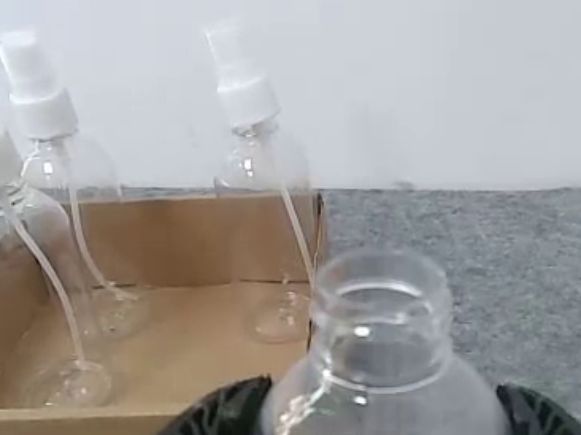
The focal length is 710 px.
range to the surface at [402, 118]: 18 in
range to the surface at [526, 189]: 18 in
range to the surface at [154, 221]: 15 in
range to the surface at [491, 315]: 14 in
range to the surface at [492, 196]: 18 in
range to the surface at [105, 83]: 20 in
